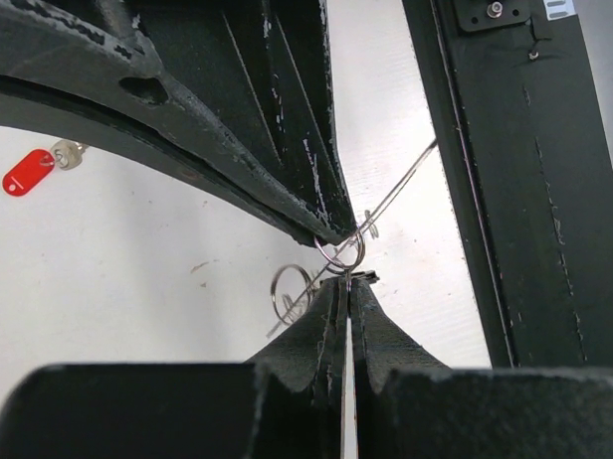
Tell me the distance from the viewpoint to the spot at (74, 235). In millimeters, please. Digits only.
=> 396
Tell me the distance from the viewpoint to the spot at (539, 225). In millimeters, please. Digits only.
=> 375
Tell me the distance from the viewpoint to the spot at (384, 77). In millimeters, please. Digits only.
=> 386
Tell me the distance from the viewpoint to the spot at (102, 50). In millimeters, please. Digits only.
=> 82
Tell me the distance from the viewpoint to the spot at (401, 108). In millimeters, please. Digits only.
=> 384
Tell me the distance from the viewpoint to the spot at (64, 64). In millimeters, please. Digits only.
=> 85
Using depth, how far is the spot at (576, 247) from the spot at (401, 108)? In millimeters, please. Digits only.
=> 206
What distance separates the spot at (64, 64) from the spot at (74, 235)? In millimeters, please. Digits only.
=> 349
